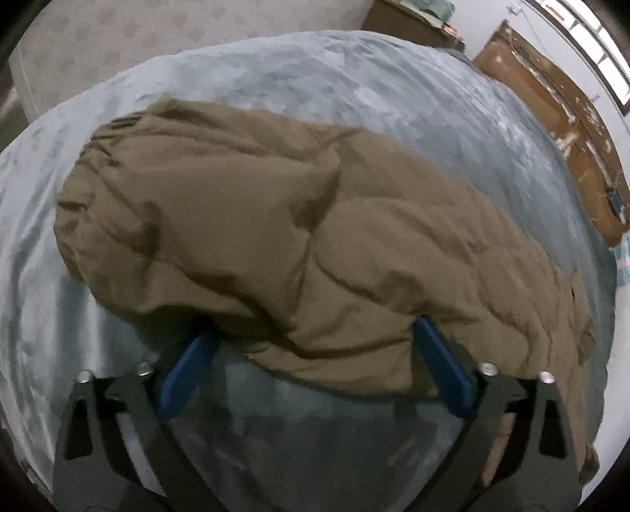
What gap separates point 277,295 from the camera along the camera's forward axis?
84mm

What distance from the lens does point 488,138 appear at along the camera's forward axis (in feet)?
0.925

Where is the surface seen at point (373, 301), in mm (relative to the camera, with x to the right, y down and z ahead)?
(25, 21, 103)

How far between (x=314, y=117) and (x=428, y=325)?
0.151 meters

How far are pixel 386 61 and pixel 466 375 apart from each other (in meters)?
0.398

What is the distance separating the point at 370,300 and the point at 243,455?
0.290 ft

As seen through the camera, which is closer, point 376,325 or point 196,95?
point 376,325

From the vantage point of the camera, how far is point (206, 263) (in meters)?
0.075

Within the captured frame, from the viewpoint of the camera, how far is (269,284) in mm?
82

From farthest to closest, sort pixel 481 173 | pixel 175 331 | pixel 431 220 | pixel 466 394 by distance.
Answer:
1. pixel 481 173
2. pixel 431 220
3. pixel 175 331
4. pixel 466 394

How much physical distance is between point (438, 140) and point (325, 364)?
9.25 inches

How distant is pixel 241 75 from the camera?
0.155m

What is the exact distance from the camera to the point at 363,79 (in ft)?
0.704

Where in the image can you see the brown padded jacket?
[299, 236]

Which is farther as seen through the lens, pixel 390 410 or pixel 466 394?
pixel 390 410

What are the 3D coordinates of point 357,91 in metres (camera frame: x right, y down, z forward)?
(0.041, -0.156, 0.195)

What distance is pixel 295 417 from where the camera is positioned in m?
0.084

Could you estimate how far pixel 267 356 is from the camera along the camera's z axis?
9.0 cm
